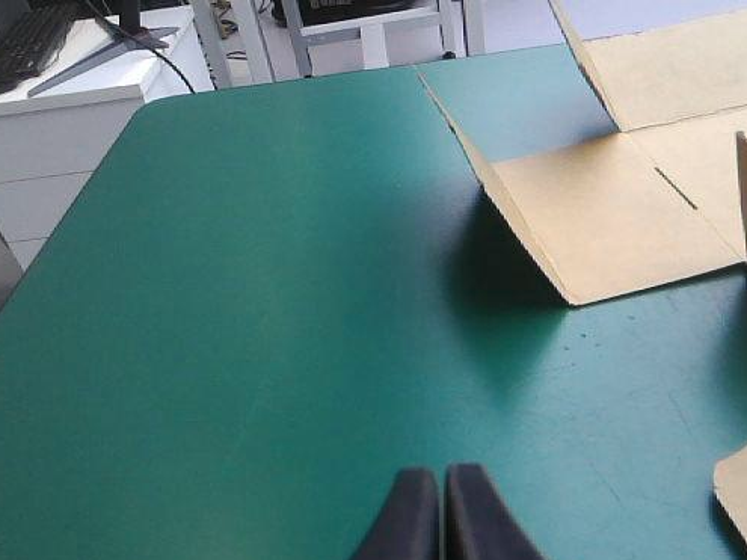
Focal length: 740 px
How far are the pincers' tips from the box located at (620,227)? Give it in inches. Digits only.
15.0

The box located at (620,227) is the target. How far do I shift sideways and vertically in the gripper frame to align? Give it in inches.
right: 4.7, then down: 1.4

